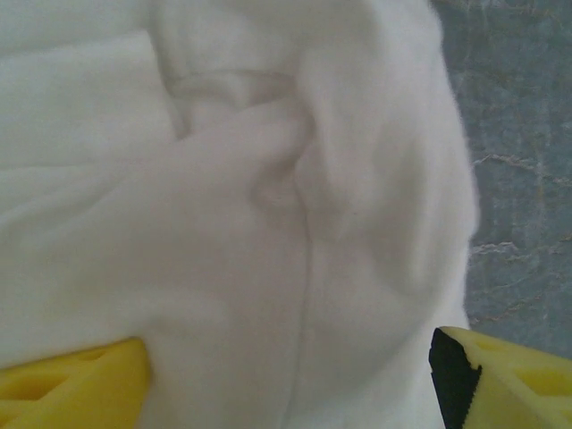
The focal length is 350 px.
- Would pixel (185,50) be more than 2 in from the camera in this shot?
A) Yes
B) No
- A
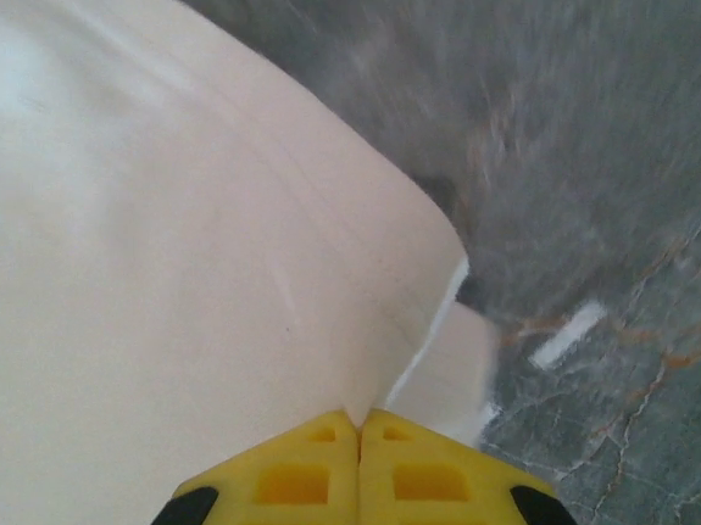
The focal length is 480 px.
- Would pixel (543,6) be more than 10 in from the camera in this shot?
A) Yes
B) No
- B
